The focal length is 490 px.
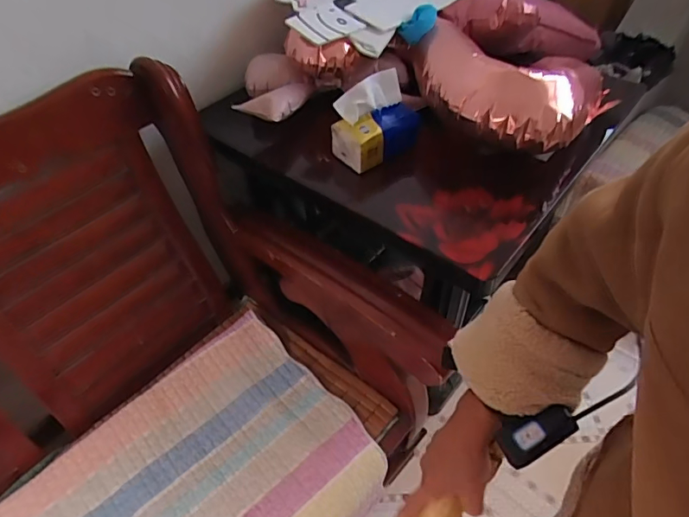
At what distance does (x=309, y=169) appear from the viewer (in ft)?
3.929

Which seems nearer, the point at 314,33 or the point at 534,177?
the point at 314,33

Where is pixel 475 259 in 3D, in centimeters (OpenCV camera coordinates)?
(21.6, 0.2, 80.9)

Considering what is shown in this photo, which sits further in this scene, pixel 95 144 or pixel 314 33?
pixel 314 33

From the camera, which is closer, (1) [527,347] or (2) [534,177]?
(1) [527,347]

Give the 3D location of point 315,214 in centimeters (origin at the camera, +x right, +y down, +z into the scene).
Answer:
(-7.2, -10.6, 118.1)

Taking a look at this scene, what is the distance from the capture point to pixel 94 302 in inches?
38.05

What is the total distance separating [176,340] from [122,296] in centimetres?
17.1

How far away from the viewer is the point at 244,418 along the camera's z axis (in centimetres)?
101.5

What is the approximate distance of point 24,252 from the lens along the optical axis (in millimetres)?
863

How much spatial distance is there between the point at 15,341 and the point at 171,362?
0.317 metres

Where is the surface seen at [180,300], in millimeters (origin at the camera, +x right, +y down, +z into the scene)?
(-369, 94, 1079)

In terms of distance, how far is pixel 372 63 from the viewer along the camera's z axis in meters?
1.098

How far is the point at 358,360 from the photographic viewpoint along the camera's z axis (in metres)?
1.005

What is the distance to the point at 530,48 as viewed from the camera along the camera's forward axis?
1.357 meters

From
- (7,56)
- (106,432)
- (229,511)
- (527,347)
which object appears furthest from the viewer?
(106,432)

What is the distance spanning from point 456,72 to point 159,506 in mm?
994

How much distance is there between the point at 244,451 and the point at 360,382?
273 mm

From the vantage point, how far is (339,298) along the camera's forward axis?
2.971 feet

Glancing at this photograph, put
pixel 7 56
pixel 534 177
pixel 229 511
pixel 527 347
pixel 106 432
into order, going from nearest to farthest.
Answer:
pixel 527 347 → pixel 7 56 → pixel 229 511 → pixel 106 432 → pixel 534 177

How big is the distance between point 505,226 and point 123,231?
2.417 ft

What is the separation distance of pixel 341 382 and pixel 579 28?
1.254 metres

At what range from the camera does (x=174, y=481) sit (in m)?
0.920
